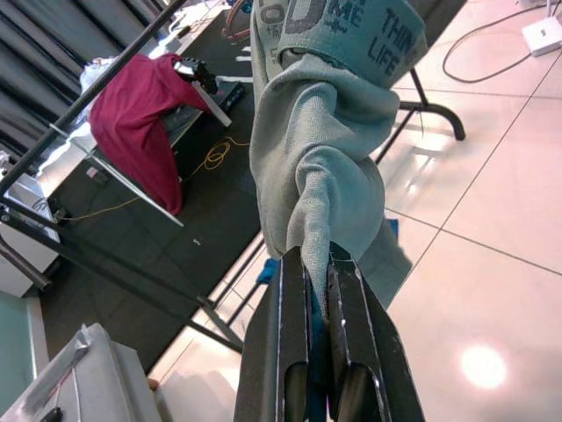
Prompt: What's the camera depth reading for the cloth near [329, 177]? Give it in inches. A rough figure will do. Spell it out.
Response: four inches

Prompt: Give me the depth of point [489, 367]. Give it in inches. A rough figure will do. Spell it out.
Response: thirty-one inches

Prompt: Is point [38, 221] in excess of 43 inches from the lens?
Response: no

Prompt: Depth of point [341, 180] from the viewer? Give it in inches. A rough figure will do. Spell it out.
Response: five inches

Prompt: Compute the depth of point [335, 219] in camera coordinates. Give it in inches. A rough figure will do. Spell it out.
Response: five inches

